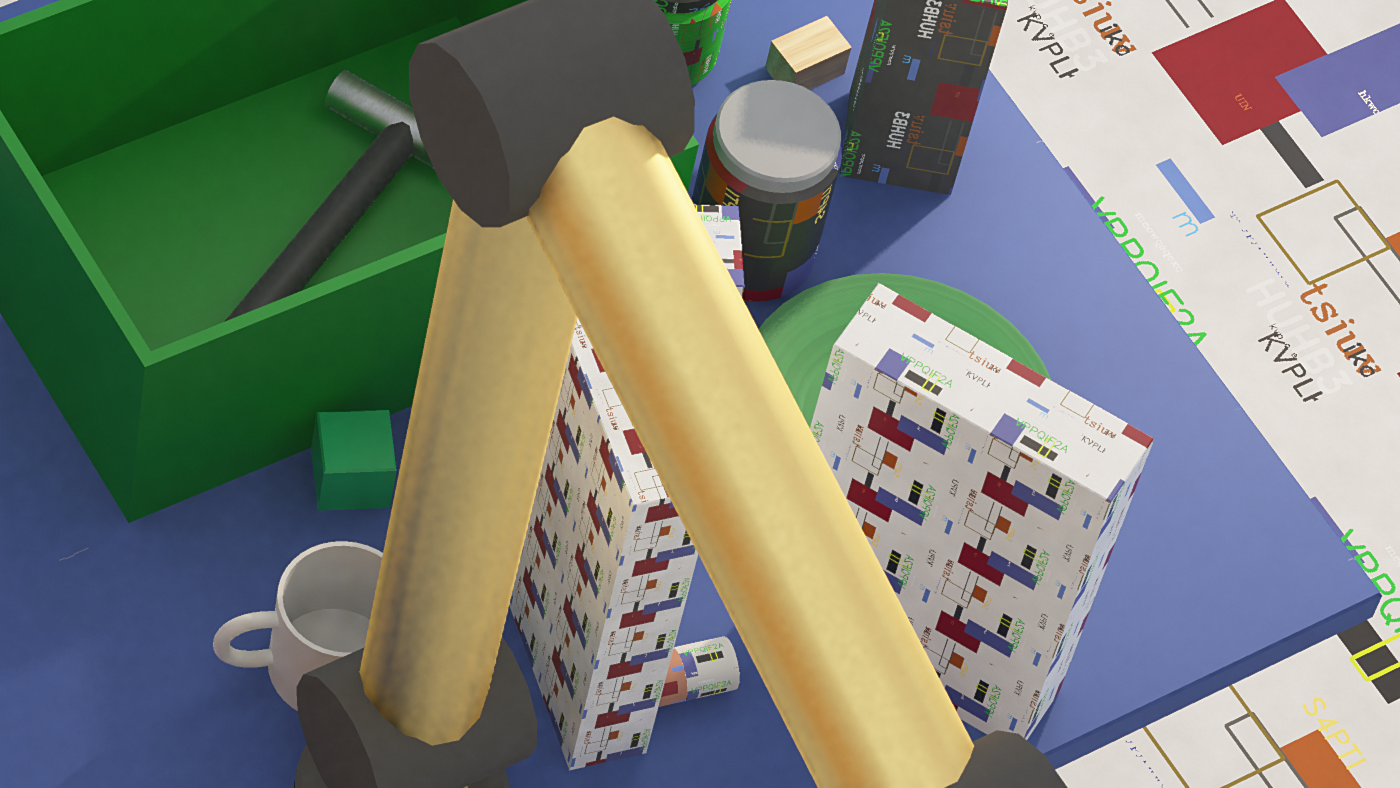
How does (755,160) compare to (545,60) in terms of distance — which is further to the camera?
(755,160)

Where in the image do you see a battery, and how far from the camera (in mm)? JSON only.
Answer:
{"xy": [700, 671], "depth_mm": 3382}

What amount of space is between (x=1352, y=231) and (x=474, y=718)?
4.933ft

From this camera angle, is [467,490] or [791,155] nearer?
[467,490]

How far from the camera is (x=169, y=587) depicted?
339.8 cm

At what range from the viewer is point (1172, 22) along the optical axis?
460.9 cm

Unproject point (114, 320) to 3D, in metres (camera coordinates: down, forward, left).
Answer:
(-0.043, 3.298, 0.343)

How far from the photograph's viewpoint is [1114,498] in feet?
10.465

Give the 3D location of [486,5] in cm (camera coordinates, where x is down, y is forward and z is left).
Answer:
(-25.0, 361.5, 13.7)

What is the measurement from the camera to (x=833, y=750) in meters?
2.632

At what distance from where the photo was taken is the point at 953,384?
3214 mm

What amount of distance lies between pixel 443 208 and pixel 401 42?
0.133 meters

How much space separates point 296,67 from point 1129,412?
577mm

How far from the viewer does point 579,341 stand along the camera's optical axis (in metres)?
3.181

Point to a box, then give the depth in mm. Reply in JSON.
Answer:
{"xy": [976, 500], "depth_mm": 3253}

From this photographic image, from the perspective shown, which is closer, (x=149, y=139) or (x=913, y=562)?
(x=913, y=562)

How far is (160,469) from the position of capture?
3388mm

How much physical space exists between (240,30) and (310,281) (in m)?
0.164

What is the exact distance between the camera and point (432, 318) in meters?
2.888
